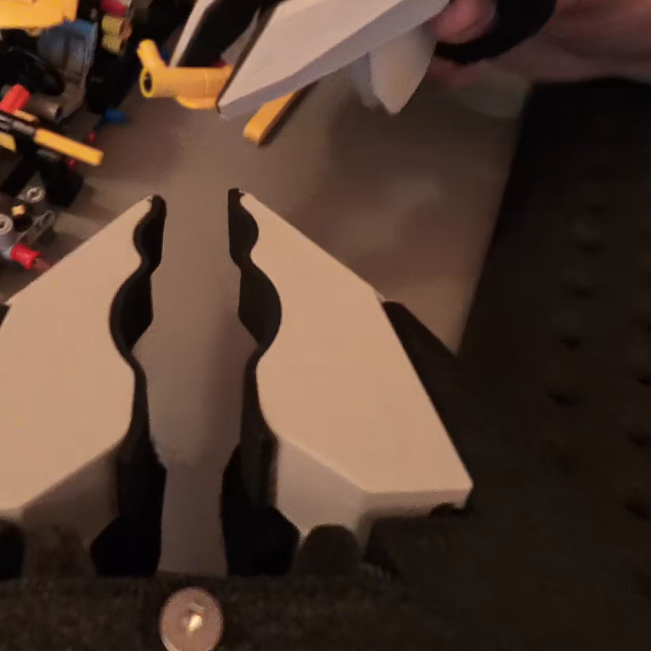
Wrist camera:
Of pixel (275, 11) and pixel (198, 401), the shallower in depth is pixel (275, 11).
The photo places pixel (205, 420) at a depth of 174 millimeters.
The distance from the camera to pixel (164, 294) comes out to 187 millimeters.
Measured in 3D, the distance from pixel (164, 294) to pixel (275, 11) is 103 millimeters.
Going straight from pixel (198, 401) to pixel (156, 183) covers 92 millimeters.
The distance from the camera to pixel (600, 254) is 222 millimeters.
The camera depth at pixel (156, 183) is 206 millimeters.
As the crow flies, pixel (355, 327) to pixel (205, 420) is 96 millimeters.
